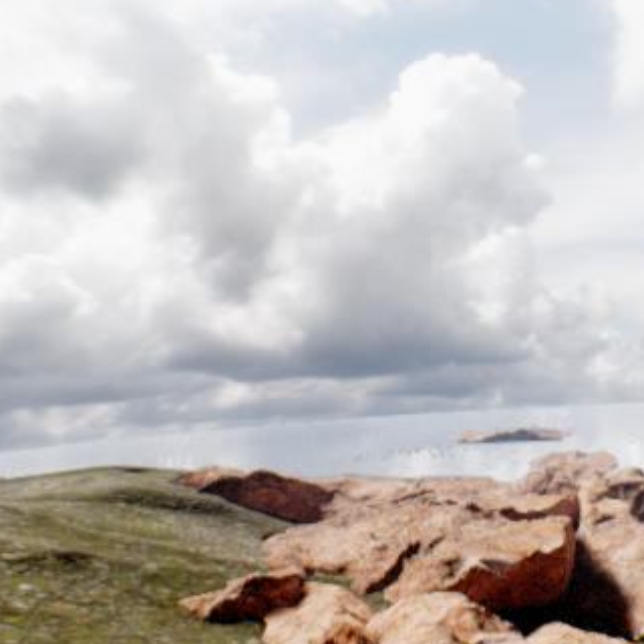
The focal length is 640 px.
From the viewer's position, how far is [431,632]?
4220 centimetres

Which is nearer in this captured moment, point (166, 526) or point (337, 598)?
point (337, 598)

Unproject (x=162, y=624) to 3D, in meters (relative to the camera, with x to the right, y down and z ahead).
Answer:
(-10.90, 22.21, 54.52)

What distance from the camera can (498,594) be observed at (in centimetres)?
7330

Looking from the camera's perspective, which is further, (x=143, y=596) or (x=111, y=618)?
(x=143, y=596)

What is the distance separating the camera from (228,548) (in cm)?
8100

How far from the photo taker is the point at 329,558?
81.4 metres

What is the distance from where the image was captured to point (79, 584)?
57.9 metres

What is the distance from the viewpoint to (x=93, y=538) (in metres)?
73.3

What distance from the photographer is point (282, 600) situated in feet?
212

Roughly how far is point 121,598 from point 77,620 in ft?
23.3

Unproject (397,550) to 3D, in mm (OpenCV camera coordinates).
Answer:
(10174, 26777, 80330)

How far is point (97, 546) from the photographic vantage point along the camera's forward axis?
70467 millimetres

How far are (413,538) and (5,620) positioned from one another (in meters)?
47.9

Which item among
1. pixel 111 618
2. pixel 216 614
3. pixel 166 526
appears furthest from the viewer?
pixel 166 526

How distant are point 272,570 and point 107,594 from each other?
2188 centimetres

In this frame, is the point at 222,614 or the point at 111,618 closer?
the point at 111,618

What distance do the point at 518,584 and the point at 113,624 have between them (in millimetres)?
44708

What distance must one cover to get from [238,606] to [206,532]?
26954 millimetres

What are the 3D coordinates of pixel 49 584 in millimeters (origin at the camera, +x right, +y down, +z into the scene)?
(-19443, 19303, 56169)

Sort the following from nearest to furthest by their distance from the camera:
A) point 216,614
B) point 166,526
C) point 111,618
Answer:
point 111,618 < point 216,614 < point 166,526

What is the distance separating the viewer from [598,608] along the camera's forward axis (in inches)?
3145

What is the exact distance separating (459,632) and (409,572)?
24986 millimetres
